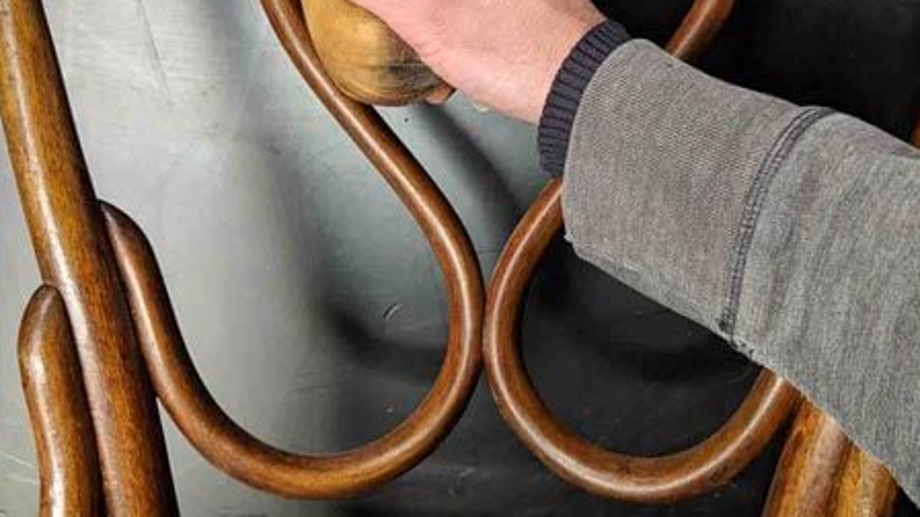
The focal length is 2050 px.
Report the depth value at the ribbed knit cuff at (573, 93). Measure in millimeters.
930 millimeters
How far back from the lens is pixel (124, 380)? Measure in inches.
37.9 inches
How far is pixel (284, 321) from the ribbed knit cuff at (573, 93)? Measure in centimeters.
34.8 centimeters
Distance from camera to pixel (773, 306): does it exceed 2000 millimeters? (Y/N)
N
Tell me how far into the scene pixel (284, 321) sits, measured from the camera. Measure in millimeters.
1210 millimeters
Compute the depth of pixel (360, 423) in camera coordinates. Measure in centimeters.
122.6 centimeters
